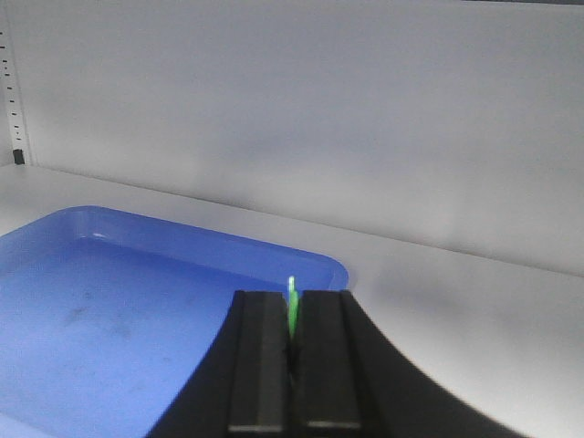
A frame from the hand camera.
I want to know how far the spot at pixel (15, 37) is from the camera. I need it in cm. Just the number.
64.7
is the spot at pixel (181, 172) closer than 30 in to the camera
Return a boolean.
true
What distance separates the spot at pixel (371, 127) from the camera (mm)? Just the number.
508
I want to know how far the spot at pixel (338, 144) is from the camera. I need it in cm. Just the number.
52.9
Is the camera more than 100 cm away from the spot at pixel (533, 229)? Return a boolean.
false
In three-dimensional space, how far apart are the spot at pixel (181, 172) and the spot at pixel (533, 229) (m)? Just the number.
0.438
